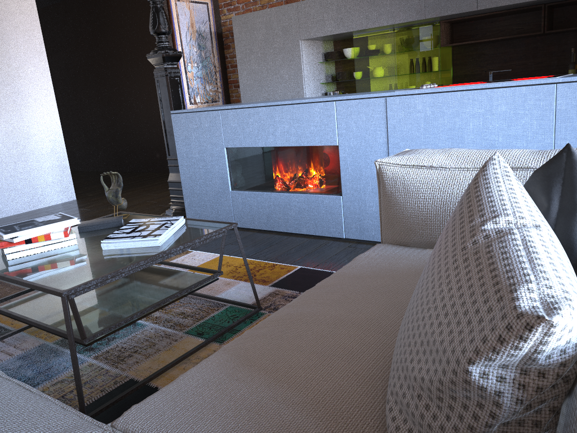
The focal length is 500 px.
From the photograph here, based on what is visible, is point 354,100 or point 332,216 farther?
point 332,216

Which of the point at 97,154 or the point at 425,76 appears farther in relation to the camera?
the point at 97,154

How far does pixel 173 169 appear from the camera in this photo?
3985 mm

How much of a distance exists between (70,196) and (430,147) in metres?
4.08

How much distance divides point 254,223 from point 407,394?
9.07 ft

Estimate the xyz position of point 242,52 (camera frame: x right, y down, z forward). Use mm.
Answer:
(-545, -1987, 5929)

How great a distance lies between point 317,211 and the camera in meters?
3.06

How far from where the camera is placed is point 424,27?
4.97 m

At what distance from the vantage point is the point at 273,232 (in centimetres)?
332

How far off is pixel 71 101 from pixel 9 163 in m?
3.07

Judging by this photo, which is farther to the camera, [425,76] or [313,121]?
[425,76]

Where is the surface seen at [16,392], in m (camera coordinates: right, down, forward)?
(-0.55, 0.35, 1.00)

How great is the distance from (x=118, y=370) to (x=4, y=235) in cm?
62

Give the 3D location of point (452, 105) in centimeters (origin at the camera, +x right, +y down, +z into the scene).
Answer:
(80, -55, 243)

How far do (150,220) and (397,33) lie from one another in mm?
4004

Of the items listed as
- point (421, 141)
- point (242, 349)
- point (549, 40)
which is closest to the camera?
point (242, 349)

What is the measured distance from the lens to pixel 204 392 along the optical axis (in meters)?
0.92

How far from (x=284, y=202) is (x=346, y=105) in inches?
29.8

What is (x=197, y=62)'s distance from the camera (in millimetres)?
6516

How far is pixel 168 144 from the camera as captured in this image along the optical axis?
156 inches

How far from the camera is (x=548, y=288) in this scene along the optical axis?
49cm

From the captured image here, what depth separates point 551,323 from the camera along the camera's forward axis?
43 centimetres

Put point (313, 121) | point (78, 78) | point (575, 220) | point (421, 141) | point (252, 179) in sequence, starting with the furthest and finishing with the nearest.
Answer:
point (78, 78), point (252, 179), point (313, 121), point (421, 141), point (575, 220)
